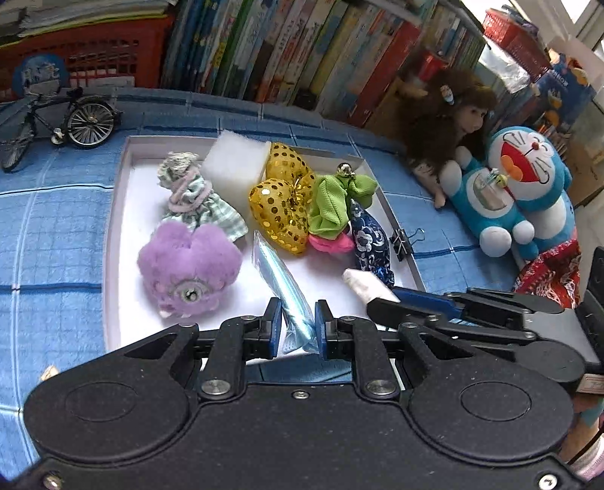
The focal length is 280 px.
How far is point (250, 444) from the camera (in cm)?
4.3
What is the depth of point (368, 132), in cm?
49.8
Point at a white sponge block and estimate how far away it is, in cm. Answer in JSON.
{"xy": [234, 162], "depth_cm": 25.1}
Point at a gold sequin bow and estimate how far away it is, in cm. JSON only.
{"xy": [283, 204], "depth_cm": 25.6}
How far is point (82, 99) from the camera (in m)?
0.244
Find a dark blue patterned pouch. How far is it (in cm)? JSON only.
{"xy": [368, 241], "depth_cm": 25.5}
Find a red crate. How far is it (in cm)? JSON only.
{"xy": [94, 57], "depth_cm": 22.7}
